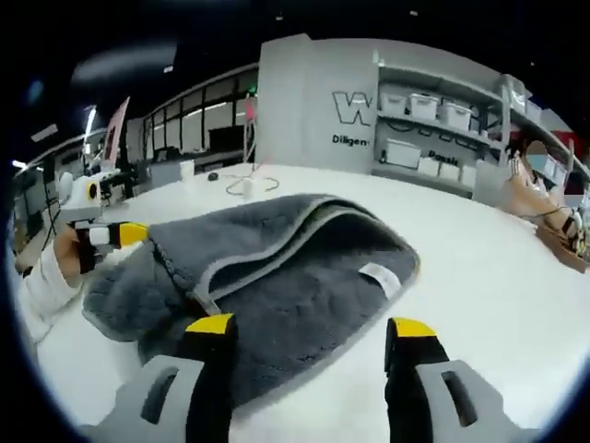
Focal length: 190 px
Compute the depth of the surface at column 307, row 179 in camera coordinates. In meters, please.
Approximately 0.731 meters.
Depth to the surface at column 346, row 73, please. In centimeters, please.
The camera is 192.8 centimeters from the surface at column 346, row 73.
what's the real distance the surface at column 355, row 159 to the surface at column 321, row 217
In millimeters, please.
Around 2456 millimeters.
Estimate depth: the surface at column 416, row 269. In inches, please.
The camera is 9.4 inches from the surface at column 416, row 269.
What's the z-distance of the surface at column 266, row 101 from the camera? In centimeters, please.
I'd estimate 229.3 centimeters.
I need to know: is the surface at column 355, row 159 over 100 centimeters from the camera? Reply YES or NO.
YES
